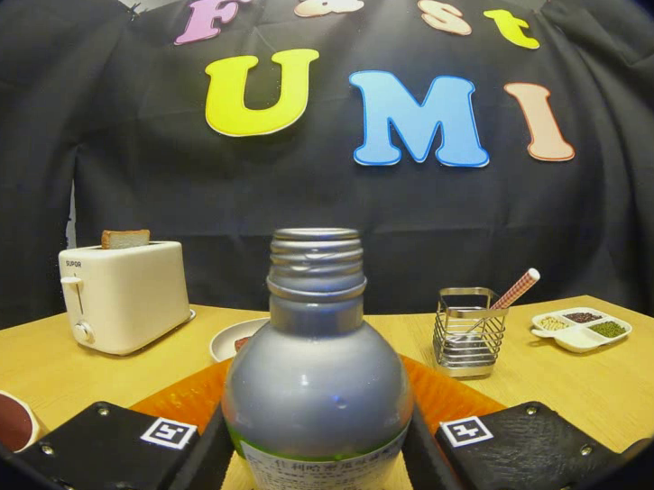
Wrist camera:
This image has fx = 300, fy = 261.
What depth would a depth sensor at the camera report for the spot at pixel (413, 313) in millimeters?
632

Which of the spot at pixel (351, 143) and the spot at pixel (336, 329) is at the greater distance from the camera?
spot at pixel (351, 143)

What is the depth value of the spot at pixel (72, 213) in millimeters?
703

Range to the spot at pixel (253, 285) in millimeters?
660

